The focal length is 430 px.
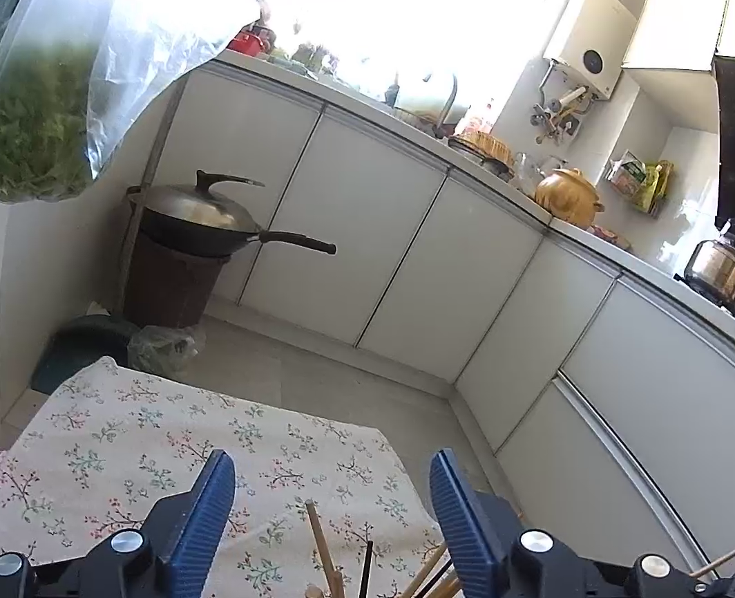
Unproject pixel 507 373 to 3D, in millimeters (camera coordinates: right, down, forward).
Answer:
(441, 223, 1272)

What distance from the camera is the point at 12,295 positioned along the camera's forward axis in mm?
512

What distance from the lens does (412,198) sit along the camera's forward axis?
1221mm

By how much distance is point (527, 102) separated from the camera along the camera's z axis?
1.671 m

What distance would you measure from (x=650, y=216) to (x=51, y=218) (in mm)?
1991

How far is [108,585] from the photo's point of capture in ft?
0.170

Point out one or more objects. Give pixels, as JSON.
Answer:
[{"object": "black chopstick", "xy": [363, 591]}]

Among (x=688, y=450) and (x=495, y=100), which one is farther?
(x=495, y=100)

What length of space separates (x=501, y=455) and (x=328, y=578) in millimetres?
1044

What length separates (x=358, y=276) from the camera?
129.3 centimetres

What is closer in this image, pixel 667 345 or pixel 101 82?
pixel 101 82

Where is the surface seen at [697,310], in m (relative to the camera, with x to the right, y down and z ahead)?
(0.707, -0.005, 0.711)

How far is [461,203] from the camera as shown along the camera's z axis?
125.1 cm

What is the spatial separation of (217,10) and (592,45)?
6.144ft

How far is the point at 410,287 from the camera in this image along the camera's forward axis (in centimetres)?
133.6

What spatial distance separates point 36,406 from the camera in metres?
0.633

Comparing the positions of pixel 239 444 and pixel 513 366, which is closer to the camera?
pixel 239 444

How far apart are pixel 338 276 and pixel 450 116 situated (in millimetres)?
840
